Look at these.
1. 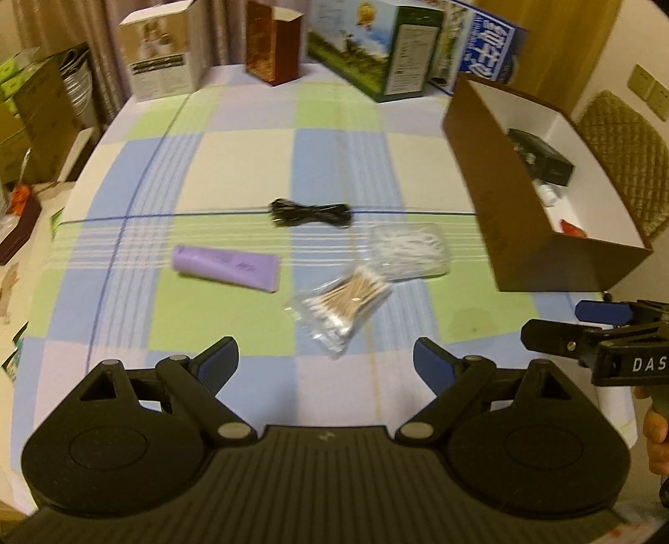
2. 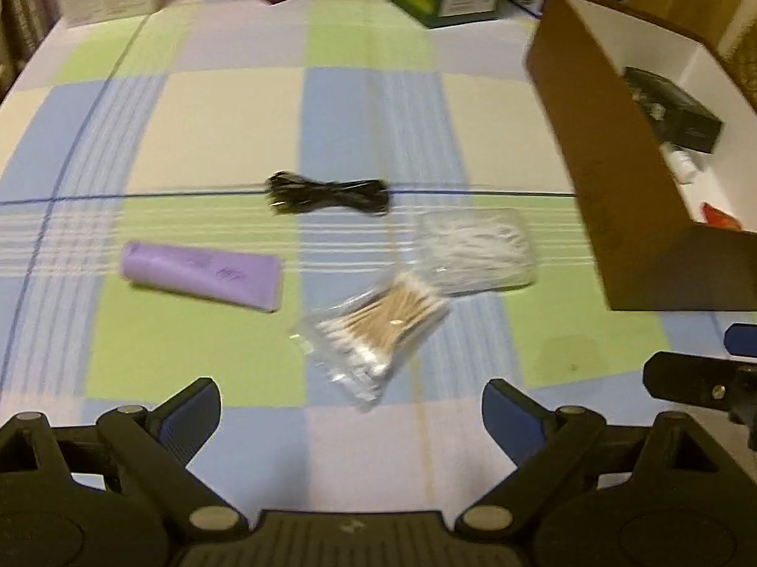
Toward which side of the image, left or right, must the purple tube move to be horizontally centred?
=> right
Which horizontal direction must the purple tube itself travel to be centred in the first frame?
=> right
